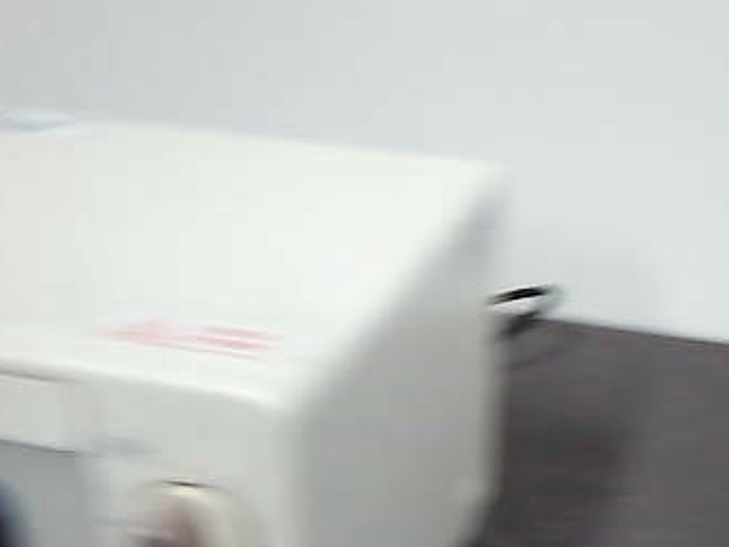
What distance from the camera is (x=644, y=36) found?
0.64m

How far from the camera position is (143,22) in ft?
2.54

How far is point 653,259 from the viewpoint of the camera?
0.69 meters

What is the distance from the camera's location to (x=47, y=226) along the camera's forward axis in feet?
1.20

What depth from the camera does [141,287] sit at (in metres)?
0.32

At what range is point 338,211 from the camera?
371mm

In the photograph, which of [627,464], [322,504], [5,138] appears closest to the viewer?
[322,504]

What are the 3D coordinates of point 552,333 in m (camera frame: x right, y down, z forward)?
(0.137, 0.043, 0.714)

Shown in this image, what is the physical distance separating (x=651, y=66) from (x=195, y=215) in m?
0.38

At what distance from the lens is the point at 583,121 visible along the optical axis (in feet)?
2.21

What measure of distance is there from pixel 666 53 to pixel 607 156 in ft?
0.26

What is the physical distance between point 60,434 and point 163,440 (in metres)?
0.03

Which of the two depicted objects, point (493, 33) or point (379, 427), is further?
point (493, 33)

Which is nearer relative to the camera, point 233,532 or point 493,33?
point 233,532

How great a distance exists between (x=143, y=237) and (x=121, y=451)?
91 mm

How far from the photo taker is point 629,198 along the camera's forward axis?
0.68 m

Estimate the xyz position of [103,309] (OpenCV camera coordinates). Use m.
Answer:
(-0.075, 0.011, 0.305)

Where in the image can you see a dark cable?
[524,296]
